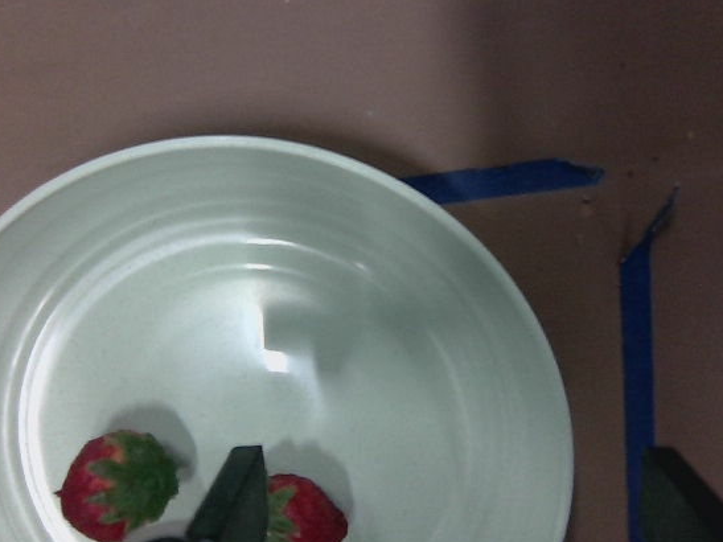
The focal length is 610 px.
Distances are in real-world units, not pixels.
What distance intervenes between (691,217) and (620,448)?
0.08 m

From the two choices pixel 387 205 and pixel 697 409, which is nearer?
pixel 387 205

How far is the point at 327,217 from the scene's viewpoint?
184mm

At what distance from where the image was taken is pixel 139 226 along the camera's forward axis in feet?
0.61

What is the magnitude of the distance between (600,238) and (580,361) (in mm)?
41

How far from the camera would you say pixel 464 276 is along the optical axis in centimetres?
18.1

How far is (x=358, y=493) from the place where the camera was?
205 millimetres

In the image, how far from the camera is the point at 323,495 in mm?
202

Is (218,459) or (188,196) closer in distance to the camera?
(188,196)

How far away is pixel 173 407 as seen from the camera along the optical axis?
20.0cm

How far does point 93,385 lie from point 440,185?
0.416ft

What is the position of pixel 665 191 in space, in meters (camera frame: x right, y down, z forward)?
(0.097, -0.025, 0.190)

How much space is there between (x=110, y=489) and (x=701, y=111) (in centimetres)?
21.3

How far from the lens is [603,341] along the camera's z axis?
0.20 m

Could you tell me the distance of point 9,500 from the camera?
201mm

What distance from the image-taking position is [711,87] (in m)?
0.18

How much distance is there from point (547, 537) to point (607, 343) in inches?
2.51

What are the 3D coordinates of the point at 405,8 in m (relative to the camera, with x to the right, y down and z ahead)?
(0.013, -0.079, 0.182)

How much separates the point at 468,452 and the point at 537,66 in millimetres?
124

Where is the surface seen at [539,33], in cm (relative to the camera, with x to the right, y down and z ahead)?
(5.4, -7.2, 18.2)
